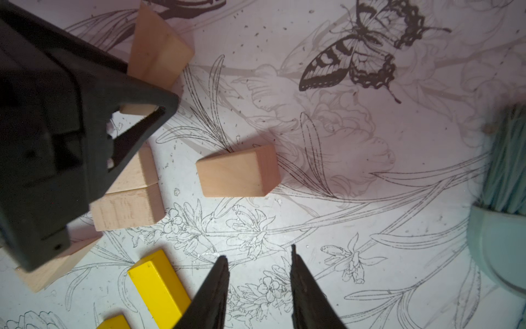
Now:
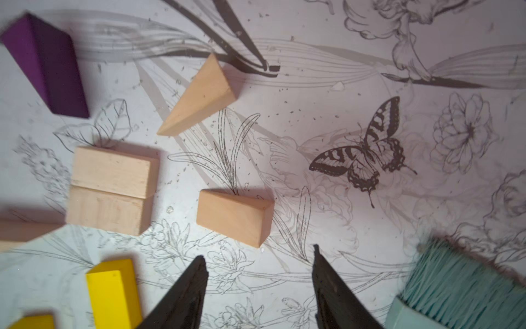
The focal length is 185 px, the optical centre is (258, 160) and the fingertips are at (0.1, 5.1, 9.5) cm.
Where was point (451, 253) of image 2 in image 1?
out of view
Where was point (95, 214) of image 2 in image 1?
[114, 215]
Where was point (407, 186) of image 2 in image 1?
[440, 53]
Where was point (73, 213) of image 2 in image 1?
[97, 221]
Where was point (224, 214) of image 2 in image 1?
[222, 175]
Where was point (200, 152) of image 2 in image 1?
[181, 124]
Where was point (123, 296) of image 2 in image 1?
[164, 284]
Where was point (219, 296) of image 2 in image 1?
[253, 263]
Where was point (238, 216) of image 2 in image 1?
[235, 170]
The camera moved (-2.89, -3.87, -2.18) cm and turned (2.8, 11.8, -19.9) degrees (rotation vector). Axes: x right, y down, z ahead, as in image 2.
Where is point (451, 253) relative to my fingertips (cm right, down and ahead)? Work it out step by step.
Match in image 1: out of view, so can't triangulate
Depth: about 15.6 cm
Right of the camera: about 16.3 cm
Down from the camera: about 7.3 cm
From the fingertips = (right, down, depth) - fingertips = (16.3, 7.3, 15.6) - (0.1, 5.1, 9.5) = (16.2, 2.2, 6.1) cm
Is that point where the fingertips would close? no
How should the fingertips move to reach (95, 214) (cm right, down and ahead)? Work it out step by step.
Match in image 1: (114, 215)
Lens distortion: small
Without the rotation = (114, 215) rotated by (-2.8, -11.8, 19.9) degrees = (22, 166)
Parallax in x = 22 - 95 = -73 px
Pixels from centre = 22 - 258 = -236 px
Depth = (focal length * move right - pixels from centre * move ahead) / parallax = (185 * (-2.89) - (-236) * (-2.18)) / (-73) = (-534.65 - 514.48) / (-73) = -1049.13 / (-73) = 14.4 cm
Right of the camera: about -12.7 cm
Down from the camera: about 3.9 cm
From the fingertips = (right, down, depth) - fingertips = (-12.7, 3.9, 14.4) - (0.1, 5.1, 9.5) = (-12.8, -1.2, 4.9) cm
Is that point where the fingertips would close? no
